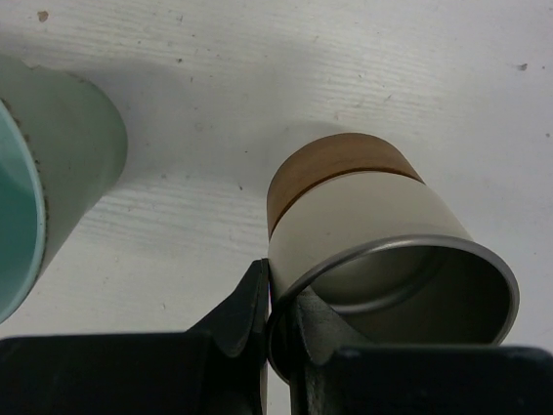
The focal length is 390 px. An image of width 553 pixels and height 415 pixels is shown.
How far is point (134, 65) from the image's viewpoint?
7.75 inches

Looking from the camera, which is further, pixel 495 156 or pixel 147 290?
pixel 147 290

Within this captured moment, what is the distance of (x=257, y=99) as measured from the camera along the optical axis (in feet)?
0.664

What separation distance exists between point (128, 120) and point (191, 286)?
0.105m

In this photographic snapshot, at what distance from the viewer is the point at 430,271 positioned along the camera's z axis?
15.6 centimetres

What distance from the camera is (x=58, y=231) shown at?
11.7cm

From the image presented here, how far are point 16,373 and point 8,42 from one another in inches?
8.70

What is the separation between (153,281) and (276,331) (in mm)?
146

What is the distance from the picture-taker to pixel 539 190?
0.719 ft

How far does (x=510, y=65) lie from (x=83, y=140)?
20.7 centimetres

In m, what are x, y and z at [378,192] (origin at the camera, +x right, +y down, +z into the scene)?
(0.032, -0.005, 0.122)

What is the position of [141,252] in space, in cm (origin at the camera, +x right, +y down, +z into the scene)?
(-8.2, 2.7, 23.2)

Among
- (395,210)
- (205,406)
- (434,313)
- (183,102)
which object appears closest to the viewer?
(205,406)

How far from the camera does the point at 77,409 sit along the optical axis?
0.030 m

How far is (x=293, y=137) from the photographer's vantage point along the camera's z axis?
0.209 meters

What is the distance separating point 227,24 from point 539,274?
9.33 inches

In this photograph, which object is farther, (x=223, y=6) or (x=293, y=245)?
(x=223, y=6)

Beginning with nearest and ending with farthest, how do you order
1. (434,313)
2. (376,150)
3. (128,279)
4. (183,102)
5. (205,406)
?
(205,406) < (434,313) < (376,150) < (183,102) < (128,279)

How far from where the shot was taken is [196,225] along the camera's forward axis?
0.226m

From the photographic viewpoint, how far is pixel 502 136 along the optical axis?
0.684 ft

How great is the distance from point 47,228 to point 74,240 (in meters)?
0.136

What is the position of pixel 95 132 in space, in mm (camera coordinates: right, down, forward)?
(-75, -31, 159)

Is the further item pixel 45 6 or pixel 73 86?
pixel 45 6
